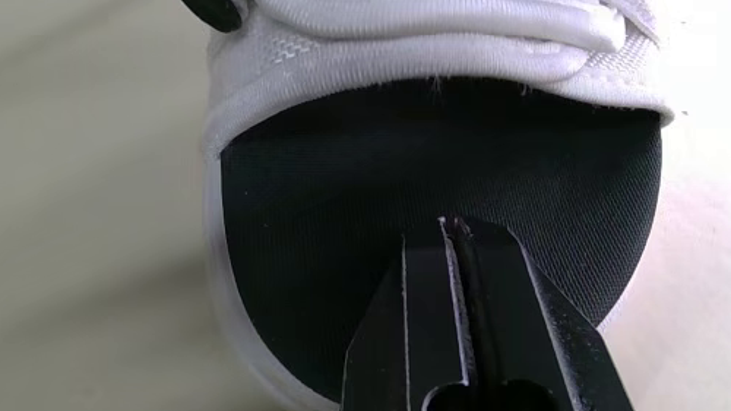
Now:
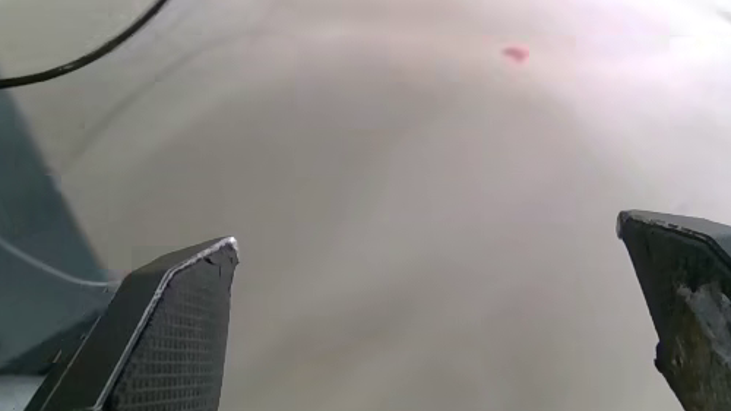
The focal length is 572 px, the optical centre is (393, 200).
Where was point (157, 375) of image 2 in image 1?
on the gripper
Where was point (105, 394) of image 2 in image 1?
on the gripper
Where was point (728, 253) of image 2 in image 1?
on the gripper
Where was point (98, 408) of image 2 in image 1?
on the gripper
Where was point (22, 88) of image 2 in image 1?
out of view
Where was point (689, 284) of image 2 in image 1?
on the gripper
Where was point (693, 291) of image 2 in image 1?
on the gripper
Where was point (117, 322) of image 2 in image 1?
on the gripper
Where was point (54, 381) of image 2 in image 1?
on the gripper
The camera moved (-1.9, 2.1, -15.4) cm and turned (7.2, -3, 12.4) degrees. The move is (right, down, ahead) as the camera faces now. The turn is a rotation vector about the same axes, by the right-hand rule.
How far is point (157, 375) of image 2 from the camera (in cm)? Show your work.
In image 1: it moves with the camera, so can't triangulate
Estimated depth ≈ 7.0 cm
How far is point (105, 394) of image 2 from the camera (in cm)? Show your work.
In image 1: it moves with the camera, so can't triangulate
Estimated depth ≈ 6.0 cm
